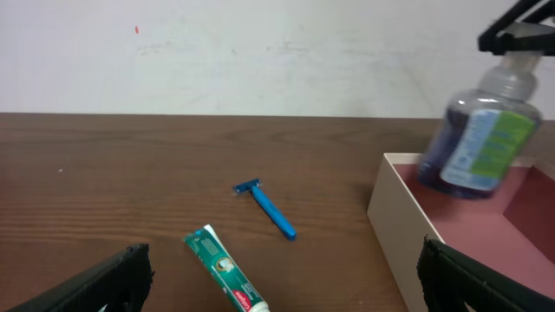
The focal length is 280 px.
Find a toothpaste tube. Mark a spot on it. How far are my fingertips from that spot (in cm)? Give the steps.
Where the fingertips would meet: at (276, 256), depth ≈ 9.5 cm
Toothpaste tube: at (203, 242), depth ≈ 29.8 cm
Ahead = object depth − fingertip depth = 29.8 − 9.5 = 20.3 cm
Right of the fingertips ≈ -7.9 cm
Down from the fingertips ≈ 5.7 cm
Straight-line distance = √(ahead² + right² + down²) = √(20.3² + (-7.9)² + 5.7²) = 22.5 cm
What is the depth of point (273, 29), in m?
0.529
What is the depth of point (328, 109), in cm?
62.5
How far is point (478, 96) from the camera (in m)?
0.244
